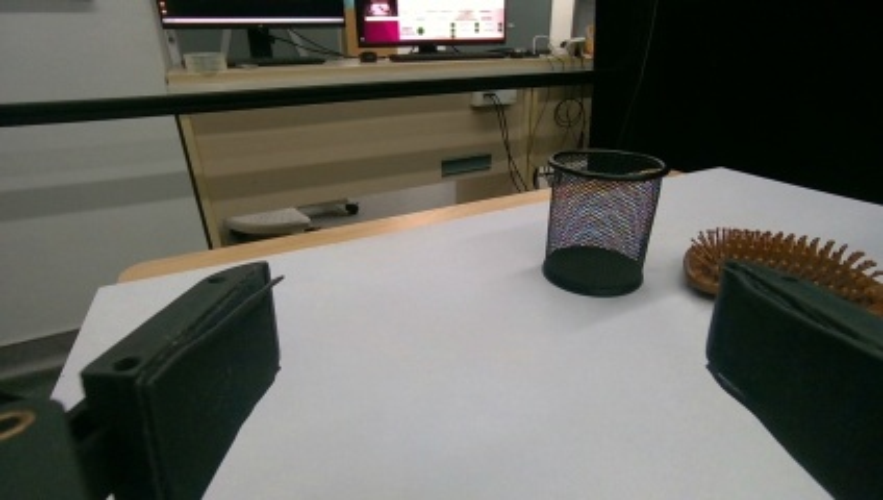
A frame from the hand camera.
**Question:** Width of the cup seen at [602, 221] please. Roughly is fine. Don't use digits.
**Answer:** seventy-eight millimetres

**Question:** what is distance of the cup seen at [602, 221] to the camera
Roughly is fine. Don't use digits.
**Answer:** three hundred thirty-four millimetres

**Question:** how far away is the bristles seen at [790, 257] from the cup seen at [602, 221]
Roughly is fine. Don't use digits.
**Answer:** one hundred sixty-three millimetres

